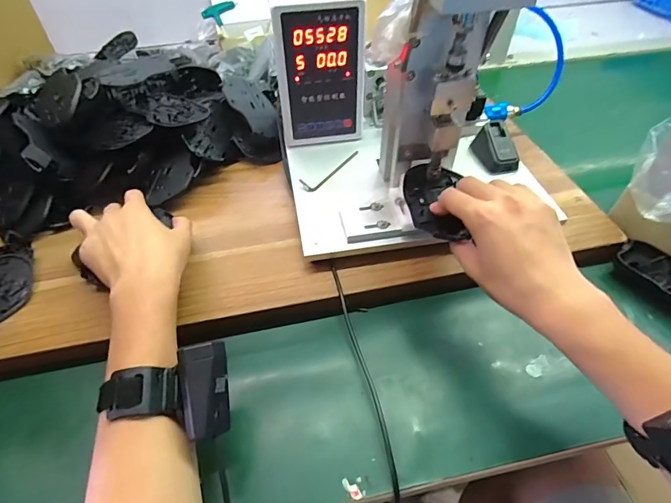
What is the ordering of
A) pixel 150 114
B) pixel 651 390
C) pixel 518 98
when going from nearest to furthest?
pixel 651 390 → pixel 150 114 → pixel 518 98

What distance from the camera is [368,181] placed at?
1.663ft

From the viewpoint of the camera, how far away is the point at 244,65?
0.743 m

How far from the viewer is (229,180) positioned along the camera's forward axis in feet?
1.848

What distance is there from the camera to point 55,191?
1.598ft

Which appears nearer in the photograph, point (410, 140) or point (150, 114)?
point (410, 140)

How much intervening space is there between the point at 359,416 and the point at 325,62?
402mm

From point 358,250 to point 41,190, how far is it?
1.300 ft

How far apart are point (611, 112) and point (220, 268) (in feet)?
4.067

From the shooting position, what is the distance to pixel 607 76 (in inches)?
43.83

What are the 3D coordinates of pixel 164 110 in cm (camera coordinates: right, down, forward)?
(-22.5, -18.7, 52.6)

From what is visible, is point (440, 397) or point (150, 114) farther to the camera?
point (150, 114)

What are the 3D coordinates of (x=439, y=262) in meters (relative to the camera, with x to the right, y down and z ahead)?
(0.113, 0.012, 0.440)

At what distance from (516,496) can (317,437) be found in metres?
0.333

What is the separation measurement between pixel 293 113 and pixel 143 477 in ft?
1.412

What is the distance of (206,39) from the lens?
34.41 inches

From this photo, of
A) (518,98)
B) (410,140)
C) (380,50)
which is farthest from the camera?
(518,98)

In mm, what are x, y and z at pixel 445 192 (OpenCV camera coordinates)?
(99, -53, 364)

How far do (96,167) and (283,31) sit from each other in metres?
0.290

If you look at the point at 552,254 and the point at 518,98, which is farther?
the point at 518,98

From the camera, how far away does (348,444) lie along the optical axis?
0.354 metres

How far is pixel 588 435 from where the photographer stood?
0.357m

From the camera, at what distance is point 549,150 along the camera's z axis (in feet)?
4.357
